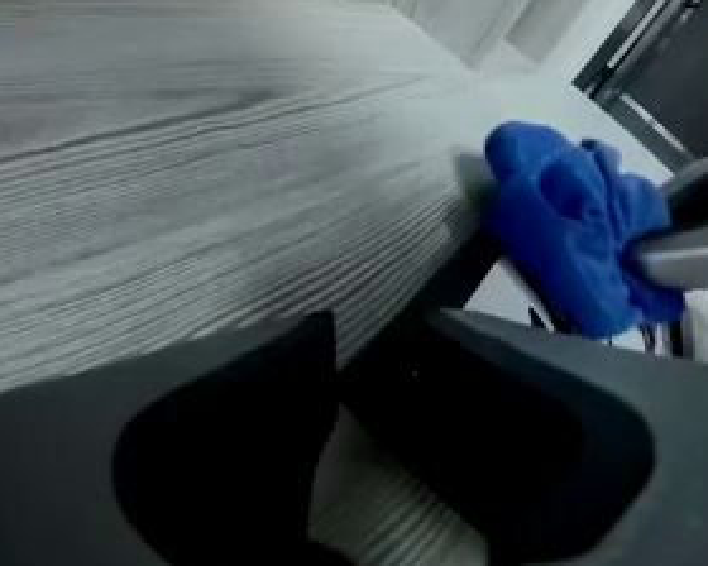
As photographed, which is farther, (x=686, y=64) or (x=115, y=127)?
(x=686, y=64)

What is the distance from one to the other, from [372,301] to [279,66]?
146 millimetres

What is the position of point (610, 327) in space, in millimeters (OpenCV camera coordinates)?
(111, 26, 157)

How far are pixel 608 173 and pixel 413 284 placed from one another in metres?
0.125

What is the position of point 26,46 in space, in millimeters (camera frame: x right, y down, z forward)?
(-150, -89, 119)

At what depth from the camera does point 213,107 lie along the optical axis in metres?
0.153

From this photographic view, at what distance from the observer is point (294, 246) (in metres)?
0.137

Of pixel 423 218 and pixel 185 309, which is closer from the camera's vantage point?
pixel 185 309

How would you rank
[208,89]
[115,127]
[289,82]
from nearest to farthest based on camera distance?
[115,127] → [208,89] → [289,82]

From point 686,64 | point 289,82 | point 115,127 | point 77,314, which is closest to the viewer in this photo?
point 77,314

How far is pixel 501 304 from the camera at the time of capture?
15.3 cm

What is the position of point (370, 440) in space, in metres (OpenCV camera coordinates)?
(0.005, 0.049, 0.124)

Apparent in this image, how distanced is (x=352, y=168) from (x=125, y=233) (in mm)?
100

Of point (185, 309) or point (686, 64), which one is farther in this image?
point (686, 64)

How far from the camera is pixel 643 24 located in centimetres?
185.2

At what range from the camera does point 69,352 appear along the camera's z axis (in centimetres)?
9.0

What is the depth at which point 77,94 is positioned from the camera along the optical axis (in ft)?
0.403

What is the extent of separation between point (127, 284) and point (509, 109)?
32.8 cm

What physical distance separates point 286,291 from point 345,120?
4.29 inches

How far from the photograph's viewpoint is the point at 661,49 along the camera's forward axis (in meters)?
2.026

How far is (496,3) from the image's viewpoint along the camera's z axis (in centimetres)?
27.6

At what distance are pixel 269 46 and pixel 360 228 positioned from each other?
5.41 inches

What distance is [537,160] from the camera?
0.535 feet
